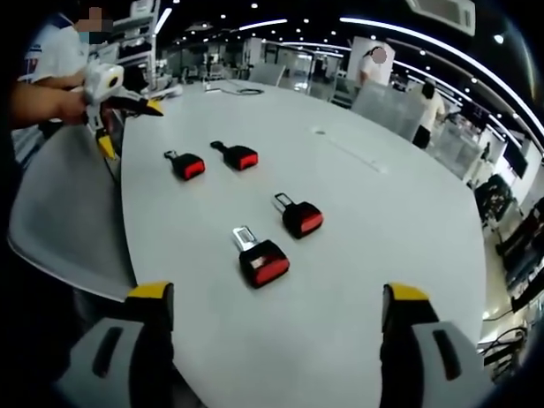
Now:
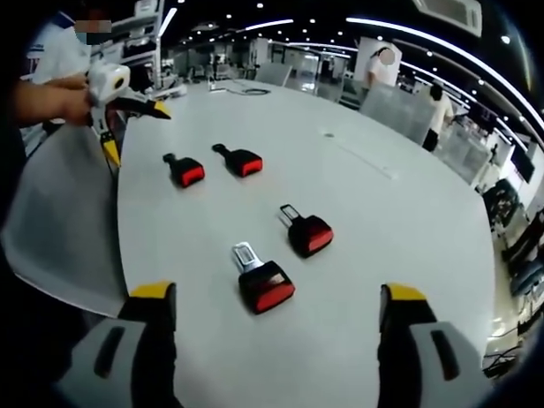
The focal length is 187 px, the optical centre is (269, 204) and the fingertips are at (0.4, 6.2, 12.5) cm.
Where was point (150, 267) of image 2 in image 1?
[155, 253]
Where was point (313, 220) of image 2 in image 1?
[305, 206]
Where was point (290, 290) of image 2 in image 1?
[285, 265]
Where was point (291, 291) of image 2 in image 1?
[287, 266]
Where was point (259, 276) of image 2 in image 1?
[257, 253]
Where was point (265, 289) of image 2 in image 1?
[263, 263]
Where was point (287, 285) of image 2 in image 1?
[283, 260]
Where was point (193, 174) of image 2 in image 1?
[195, 168]
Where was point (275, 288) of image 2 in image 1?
[273, 262]
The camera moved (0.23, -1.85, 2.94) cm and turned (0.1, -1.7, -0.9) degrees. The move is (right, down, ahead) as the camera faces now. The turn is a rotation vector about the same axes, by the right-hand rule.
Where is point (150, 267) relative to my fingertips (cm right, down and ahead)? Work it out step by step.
Same point in image 1: (155, 253)
Lens distortion: too large to triangulate
Estimated depth ≈ 20.2 cm
Right of the camera ≈ -15.8 cm
Down from the camera ≈ 8.4 cm
Offset = (right, down, depth) − fingertips = (-15.8, 8.4, 20.2) − (0.4, 6.2, 12.5) = (-16.2, 2.2, 7.7) cm
If I closed now, would that point be between the fingertips? no
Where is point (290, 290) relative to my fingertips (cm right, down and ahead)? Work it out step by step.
Same point in image 1: (285, 265)
Lens distortion: too large to triangulate
Estimated depth ≈ 18.6 cm
Right of the camera ≈ 2.3 cm
Down from the camera ≈ 9.4 cm
Offset = (right, down, depth) − fingertips = (2.3, 9.4, 18.6) − (0.4, 6.2, 12.5) = (1.9, 3.2, 6.1) cm
If I closed now, would that point be between the fingertips? no
